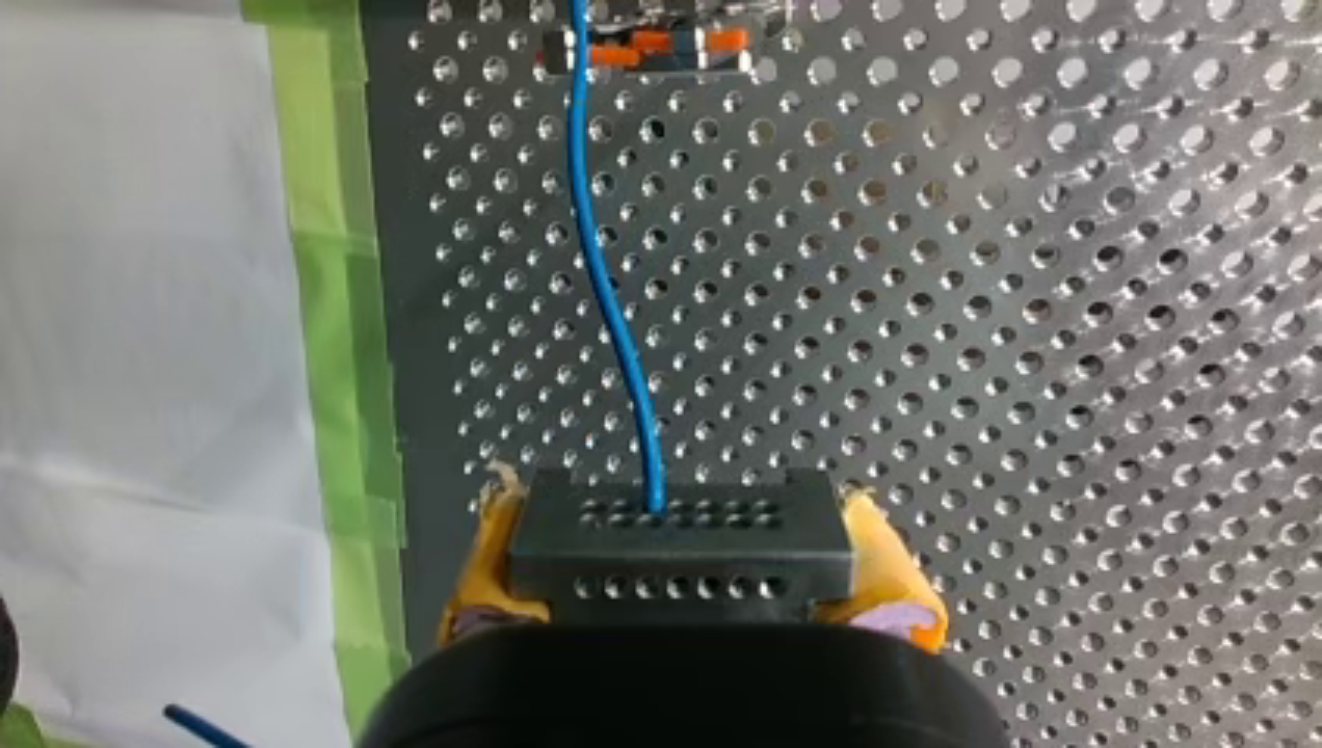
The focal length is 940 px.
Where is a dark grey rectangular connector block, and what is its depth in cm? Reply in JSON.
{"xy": [746, 553], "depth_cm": 10.7}
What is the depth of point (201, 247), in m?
0.421
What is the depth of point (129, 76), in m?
0.393
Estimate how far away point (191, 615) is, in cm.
52.3
